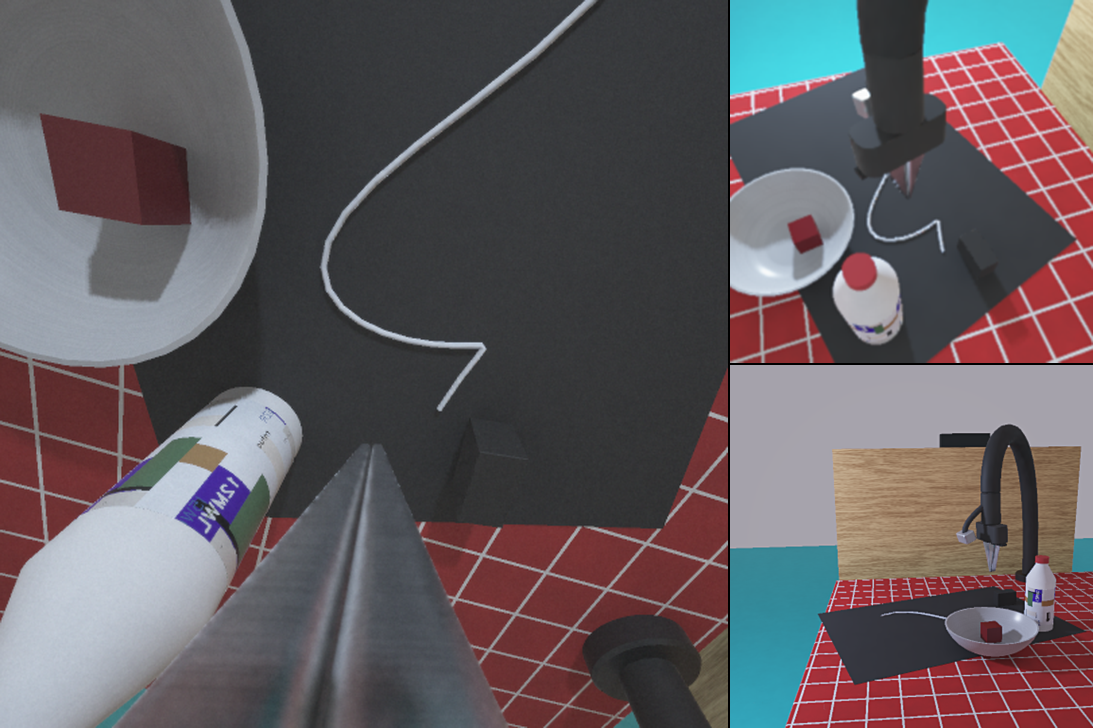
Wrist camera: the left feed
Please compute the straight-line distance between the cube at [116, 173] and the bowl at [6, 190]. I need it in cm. 8.7 centimetres
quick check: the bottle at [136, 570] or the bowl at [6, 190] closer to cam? the bottle
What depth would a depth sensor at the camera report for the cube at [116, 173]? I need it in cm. 15.2 centimetres
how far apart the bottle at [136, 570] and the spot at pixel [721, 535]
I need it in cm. 36.0 centimetres
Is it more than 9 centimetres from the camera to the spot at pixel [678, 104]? yep
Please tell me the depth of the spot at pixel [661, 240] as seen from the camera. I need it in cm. 15.8 centimetres
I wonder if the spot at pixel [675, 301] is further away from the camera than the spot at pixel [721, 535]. nope
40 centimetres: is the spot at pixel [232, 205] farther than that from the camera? nope
